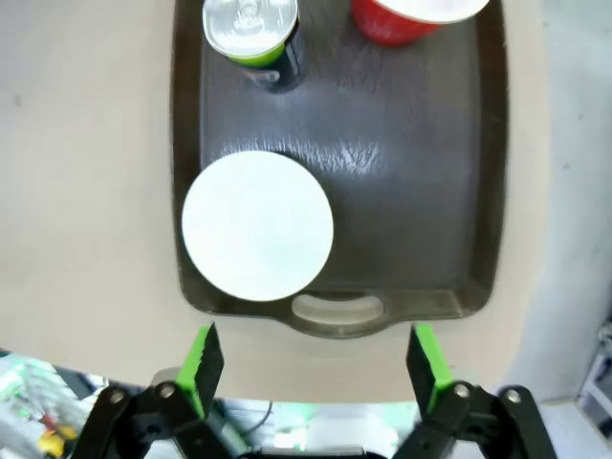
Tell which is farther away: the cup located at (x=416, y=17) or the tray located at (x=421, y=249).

tray

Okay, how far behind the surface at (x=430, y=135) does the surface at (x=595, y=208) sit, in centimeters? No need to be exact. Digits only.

62

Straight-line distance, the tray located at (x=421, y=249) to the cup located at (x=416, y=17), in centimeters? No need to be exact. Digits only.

20

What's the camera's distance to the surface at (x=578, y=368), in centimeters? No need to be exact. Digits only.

105

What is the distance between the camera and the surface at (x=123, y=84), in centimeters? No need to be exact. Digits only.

28

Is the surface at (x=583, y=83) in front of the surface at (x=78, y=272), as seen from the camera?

No

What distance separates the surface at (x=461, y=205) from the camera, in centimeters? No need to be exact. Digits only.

29

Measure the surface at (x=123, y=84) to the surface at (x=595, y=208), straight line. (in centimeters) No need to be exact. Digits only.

130

